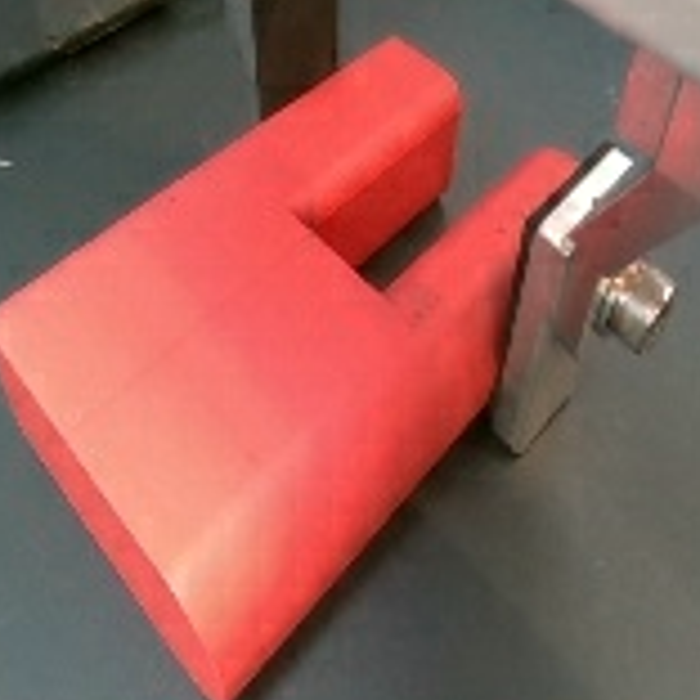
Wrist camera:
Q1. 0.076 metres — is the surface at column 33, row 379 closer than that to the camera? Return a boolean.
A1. false

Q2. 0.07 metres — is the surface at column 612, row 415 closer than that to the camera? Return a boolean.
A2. false

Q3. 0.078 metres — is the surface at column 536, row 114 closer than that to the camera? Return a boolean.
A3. false

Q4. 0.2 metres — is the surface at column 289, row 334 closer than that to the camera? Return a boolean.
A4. true

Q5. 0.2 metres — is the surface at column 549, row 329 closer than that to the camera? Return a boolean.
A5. true

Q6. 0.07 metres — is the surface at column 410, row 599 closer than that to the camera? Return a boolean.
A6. false

